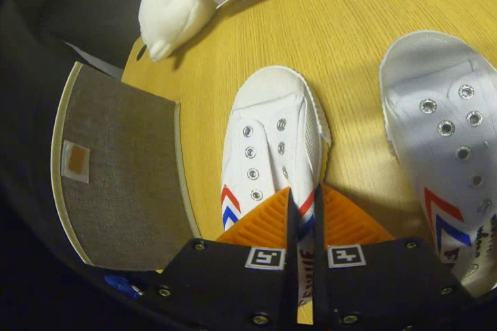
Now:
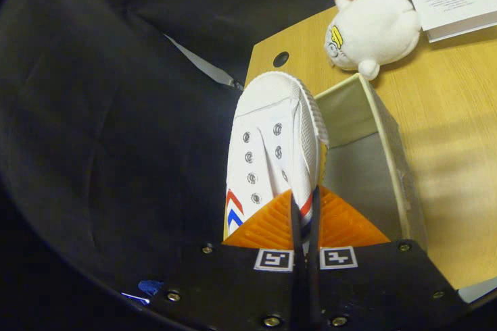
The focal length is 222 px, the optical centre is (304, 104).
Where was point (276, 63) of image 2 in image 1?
[138, 56]
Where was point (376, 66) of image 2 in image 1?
[164, 46]
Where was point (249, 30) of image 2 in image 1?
[130, 28]
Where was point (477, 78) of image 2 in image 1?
[259, 36]
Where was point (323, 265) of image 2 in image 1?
on the gripper
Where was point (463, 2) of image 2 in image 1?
out of view
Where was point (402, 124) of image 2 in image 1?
[184, 103]
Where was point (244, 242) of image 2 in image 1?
on the gripper
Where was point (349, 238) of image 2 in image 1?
on the gripper
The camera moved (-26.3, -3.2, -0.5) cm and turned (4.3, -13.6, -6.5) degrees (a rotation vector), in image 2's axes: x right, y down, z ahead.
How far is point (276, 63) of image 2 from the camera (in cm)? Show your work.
In image 1: (138, 56)
Lens distortion: too large to triangulate
Depth ≈ 63.2 cm
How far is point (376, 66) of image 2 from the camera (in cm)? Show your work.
In image 1: (164, 46)
Lens distortion: too large to triangulate
Depth ≈ 35.9 cm
